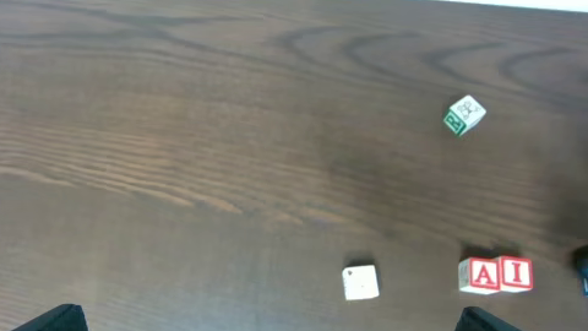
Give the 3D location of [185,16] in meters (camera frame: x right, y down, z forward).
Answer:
(-0.160, -0.218, 0.584)

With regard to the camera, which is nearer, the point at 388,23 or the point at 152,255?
the point at 152,255

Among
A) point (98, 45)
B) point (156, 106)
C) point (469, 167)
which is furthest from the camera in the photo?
point (98, 45)

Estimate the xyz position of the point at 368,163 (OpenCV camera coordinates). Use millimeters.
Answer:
(88, -2, 486)

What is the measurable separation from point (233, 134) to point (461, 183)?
0.279 metres

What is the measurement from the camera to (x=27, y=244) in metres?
0.451

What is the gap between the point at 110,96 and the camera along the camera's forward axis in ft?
1.744

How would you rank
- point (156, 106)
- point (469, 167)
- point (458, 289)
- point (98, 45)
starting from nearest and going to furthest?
point (458, 289)
point (469, 167)
point (156, 106)
point (98, 45)

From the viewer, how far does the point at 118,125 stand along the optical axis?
51.3 cm

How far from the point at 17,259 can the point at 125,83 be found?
0.858ft

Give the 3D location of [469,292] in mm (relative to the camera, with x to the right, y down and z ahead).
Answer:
(185, 134, 426)

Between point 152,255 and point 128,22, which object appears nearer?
point 152,255

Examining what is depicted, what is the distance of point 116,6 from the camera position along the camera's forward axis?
0.596 m

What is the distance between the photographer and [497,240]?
447 millimetres

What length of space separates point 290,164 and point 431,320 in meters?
0.230

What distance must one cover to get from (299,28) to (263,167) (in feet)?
0.706

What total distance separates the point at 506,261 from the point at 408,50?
29.3 centimetres

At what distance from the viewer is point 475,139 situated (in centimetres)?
49.6

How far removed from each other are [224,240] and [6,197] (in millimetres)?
289

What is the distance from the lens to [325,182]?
1.567 feet

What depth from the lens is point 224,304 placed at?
0.423 meters

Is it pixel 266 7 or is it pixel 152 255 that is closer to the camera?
pixel 152 255

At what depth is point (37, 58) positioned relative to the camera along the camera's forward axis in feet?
1.841
